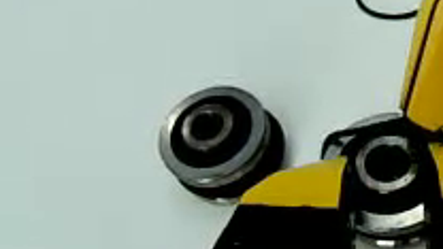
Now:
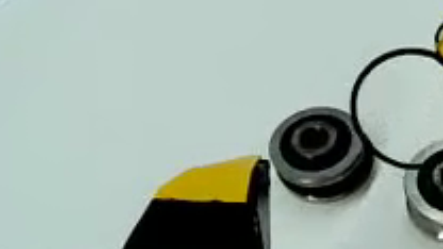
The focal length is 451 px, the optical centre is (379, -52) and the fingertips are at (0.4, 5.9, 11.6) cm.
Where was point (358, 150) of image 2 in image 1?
[259, 139]
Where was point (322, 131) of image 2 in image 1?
[216, 118]
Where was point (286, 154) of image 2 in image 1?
[176, 147]
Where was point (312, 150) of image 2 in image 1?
[205, 140]
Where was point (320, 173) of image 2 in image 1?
[216, 169]
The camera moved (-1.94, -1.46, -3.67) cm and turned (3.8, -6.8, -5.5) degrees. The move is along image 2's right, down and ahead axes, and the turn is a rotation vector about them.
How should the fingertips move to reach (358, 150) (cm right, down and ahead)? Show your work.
In image 1: (259, 139)
Lens distortion: too large to triangulate
Estimated depth ≈ 17.1 cm
Right of the camera ≈ -0.8 cm
Down from the camera ≈ 8.2 cm
From the fingertips = (right, down, depth) - fingertips = (-0.8, 8.2, 17.1) - (0.4, 5.9, 11.6) = (-1.2, 2.3, 5.5) cm
Between the fingers? no
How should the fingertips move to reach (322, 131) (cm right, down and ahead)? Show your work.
In image 1: (216, 118)
Lens distortion: too large to triangulate
Estimated depth ≈ 17.9 cm
Right of the camera ≈ -2.4 cm
Down from the camera ≈ 7.8 cm
From the fingertips = (right, down, depth) - fingertips = (-2.4, 7.8, 17.9) - (0.4, 5.9, 11.6) = (-2.8, 1.9, 6.3) cm
Between the fingers? no
